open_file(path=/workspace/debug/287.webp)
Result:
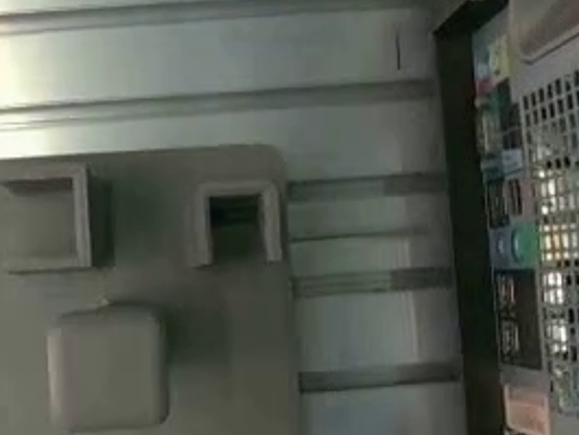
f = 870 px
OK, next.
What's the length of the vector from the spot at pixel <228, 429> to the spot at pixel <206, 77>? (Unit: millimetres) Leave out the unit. 145
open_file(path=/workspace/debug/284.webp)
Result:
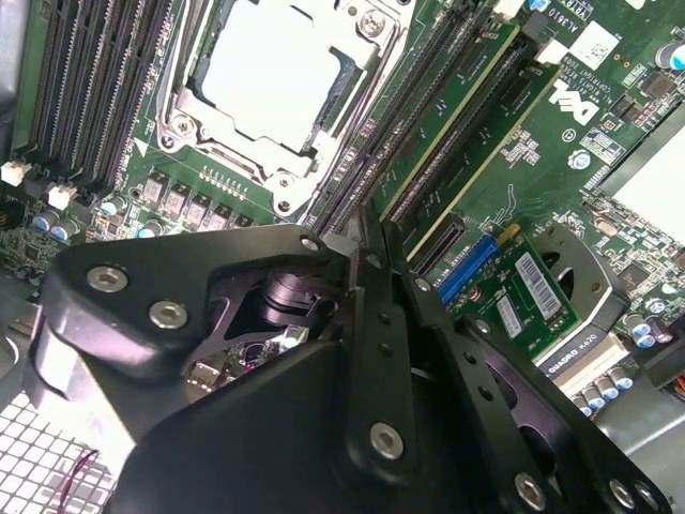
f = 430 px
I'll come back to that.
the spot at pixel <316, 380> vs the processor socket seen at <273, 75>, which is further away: processor socket seen at <273, 75>
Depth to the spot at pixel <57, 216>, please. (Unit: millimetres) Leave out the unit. 203
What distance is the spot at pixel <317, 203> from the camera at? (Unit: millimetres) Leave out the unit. 188
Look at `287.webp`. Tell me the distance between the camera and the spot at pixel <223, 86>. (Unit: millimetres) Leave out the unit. 363
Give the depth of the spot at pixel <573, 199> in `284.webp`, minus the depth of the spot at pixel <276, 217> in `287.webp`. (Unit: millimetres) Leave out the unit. -139
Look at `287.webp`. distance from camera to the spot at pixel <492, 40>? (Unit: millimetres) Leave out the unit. 342
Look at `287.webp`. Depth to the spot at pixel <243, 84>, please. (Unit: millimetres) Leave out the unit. 365
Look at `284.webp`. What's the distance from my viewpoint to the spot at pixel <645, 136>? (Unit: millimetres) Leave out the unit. 163
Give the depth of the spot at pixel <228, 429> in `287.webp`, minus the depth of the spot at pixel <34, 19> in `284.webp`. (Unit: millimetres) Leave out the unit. 191
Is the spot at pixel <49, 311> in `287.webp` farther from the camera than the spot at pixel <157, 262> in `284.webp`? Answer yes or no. Yes.
